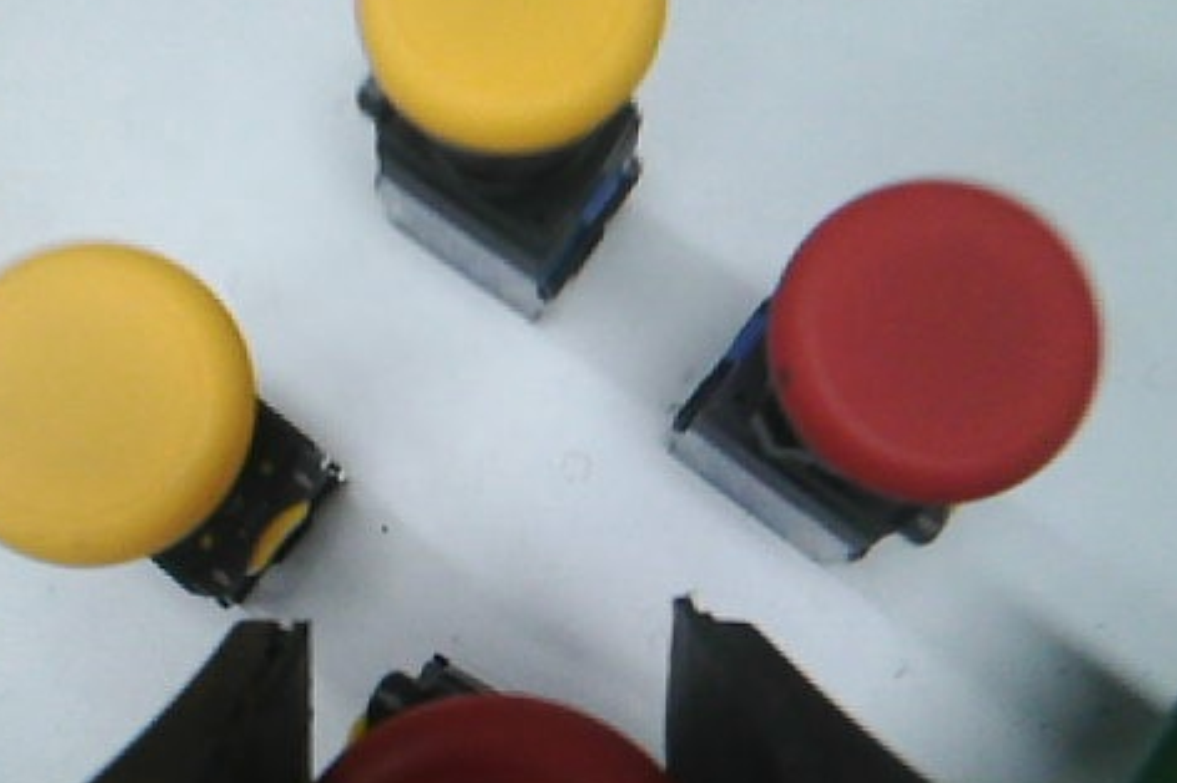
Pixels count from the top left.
How wide is the red button seen at (936, 317) where the fingers would close on it? Report lengths in centimetres.

3.8

